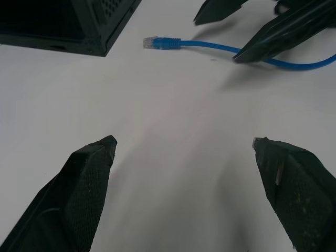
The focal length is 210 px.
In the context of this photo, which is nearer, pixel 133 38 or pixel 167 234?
pixel 167 234

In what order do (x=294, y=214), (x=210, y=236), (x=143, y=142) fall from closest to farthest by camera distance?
1. (x=294, y=214)
2. (x=210, y=236)
3. (x=143, y=142)

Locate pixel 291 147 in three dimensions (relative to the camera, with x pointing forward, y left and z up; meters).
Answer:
(0.078, -0.047, -0.008)

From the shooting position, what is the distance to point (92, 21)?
0.20 metres

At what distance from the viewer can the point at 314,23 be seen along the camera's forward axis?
129 mm

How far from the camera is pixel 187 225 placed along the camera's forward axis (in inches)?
5.05

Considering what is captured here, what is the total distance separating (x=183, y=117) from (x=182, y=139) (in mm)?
22

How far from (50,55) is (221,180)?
231 millimetres

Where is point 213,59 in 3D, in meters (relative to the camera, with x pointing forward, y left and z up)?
(0.213, -0.046, 0.070)

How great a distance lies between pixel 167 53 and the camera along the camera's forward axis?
224 mm

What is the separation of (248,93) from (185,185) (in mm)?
103

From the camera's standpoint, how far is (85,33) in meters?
0.21

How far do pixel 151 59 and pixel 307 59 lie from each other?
6.25 inches

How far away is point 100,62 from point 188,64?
3.80 inches

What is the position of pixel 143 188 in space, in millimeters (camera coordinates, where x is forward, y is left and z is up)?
(143, 17, -42)

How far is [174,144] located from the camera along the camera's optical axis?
16.2cm

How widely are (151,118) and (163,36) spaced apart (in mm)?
118

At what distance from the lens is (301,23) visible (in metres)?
0.13

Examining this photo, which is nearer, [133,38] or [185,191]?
[185,191]

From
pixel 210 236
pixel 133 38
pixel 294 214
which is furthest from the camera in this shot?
pixel 133 38

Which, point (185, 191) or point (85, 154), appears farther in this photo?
point (185, 191)

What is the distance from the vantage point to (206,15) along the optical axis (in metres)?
0.20

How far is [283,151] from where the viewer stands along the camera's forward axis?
0.250 ft
